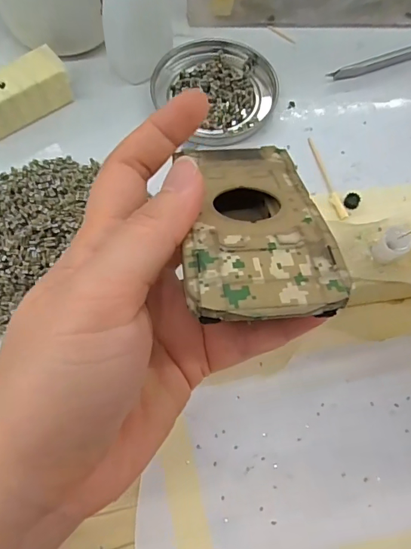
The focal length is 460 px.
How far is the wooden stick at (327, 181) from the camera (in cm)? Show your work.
Endpoints: (307, 139), (345, 218)
True size ≈ 5.3 cm
Size in the image = √((345 - 307)² + (218 - 139)²) = 88 px
Depth = focal length × true size / size in the image = 460 × 5.3 / 88 = 27.7 cm
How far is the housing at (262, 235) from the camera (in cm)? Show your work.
Endpoints: (183, 278), (351, 278)
True size ≈ 6.0 cm
Size in the image = 351 - 183 = 168 px
Depth = focal length × true size / size in the image = 460 × 6.0 / 168 = 16.4 cm
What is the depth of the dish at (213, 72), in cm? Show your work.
Endpoints: (149, 90), (278, 90)
True size ≈ 8.4 cm
Size in the image = 278 - 149 = 129 px
Depth = focal length × true size / size in the image = 460 × 8.4 / 129 = 30.0 cm
